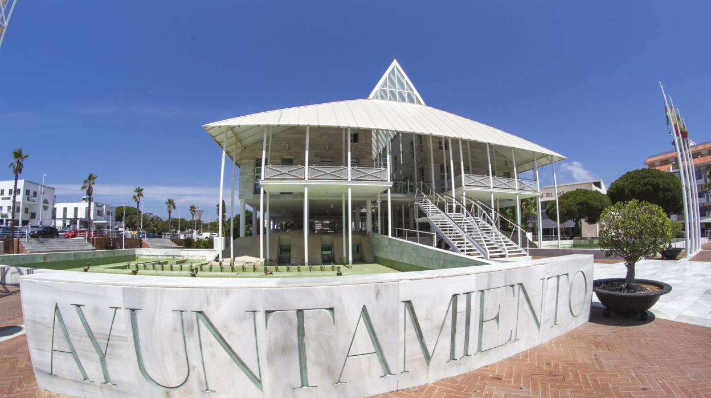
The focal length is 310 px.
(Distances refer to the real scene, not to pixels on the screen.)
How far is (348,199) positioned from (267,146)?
28.9 ft

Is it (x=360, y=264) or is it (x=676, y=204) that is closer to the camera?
(x=360, y=264)

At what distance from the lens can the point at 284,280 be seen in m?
3.43

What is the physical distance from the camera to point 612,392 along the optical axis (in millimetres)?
3615

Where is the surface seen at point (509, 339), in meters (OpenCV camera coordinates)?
(2.24, 2.05, 4.47)

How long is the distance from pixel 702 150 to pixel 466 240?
68712 mm

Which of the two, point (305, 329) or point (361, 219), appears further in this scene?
point (361, 219)

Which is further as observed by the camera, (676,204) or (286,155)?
(676,204)

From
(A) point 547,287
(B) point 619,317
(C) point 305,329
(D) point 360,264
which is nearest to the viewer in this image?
(C) point 305,329

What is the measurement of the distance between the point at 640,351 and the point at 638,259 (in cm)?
265

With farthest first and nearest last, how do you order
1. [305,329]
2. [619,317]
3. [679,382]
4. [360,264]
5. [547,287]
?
[360,264], [619,317], [547,287], [679,382], [305,329]

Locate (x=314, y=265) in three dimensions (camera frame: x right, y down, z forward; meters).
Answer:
(-2.44, 3.92, 18.08)

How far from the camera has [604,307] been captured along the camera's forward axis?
7277 mm

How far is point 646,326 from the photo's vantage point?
5918mm

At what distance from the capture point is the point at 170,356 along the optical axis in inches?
126

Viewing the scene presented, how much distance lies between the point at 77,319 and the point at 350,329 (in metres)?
3.04

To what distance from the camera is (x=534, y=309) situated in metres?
4.82

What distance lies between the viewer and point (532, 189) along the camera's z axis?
2144cm

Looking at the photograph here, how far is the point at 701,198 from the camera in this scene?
53031mm

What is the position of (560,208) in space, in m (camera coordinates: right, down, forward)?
(29.39, 1.43, 43.78)

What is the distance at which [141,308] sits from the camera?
126 inches

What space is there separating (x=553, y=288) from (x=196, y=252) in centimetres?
2597

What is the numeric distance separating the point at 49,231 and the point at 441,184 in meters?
42.5
